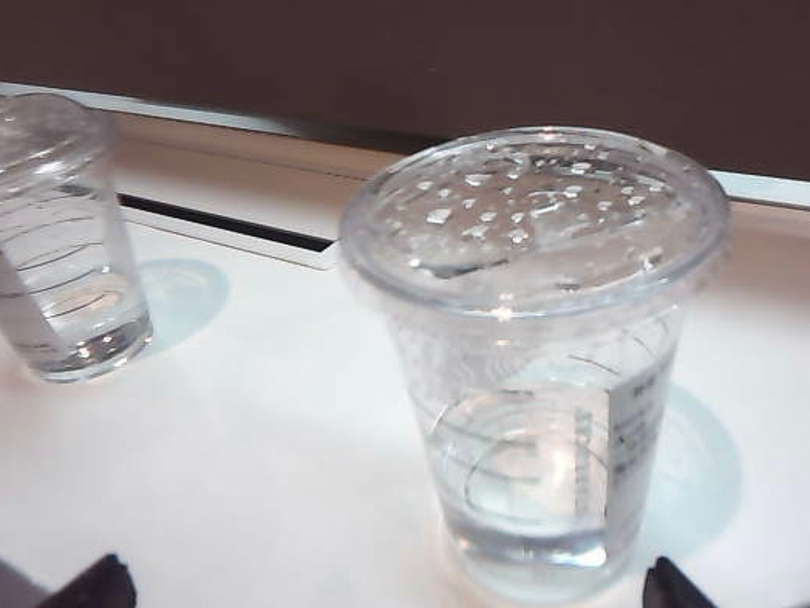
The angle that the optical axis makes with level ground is 34 deg.
